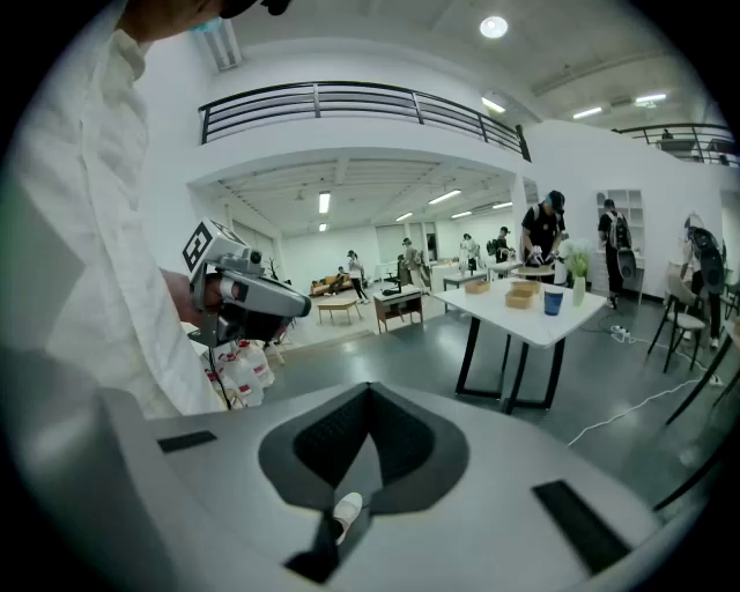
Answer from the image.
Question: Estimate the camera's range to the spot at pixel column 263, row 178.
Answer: 2.23 m

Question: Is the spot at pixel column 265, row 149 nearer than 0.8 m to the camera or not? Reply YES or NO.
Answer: NO

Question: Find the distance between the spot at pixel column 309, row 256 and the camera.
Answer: 5.43 m

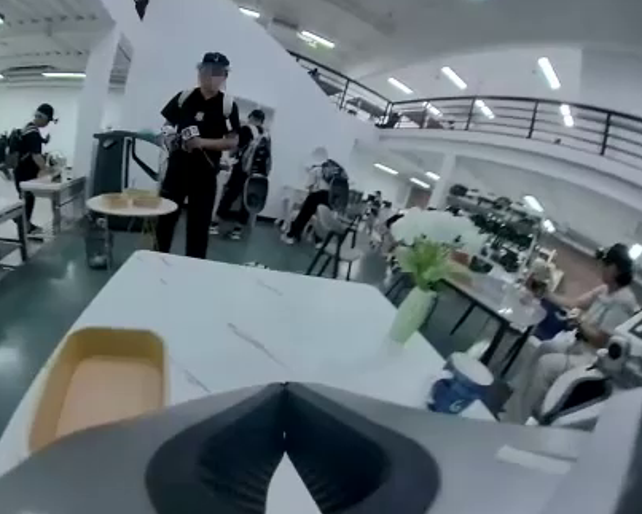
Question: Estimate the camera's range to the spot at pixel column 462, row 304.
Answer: 3.56 m

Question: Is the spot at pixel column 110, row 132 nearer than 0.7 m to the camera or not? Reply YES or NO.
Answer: NO

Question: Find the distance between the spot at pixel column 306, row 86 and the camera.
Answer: 3.79 m

